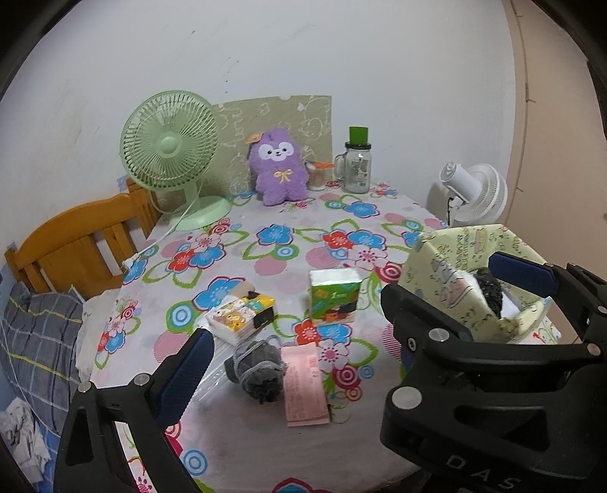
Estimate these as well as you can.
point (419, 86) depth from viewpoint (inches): 22.8
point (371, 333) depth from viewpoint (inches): 10.5
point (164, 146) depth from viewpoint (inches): 13.6
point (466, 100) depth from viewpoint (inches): 24.6
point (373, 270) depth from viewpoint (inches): 14.1
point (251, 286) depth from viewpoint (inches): 12.6
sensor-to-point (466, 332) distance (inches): 2.5
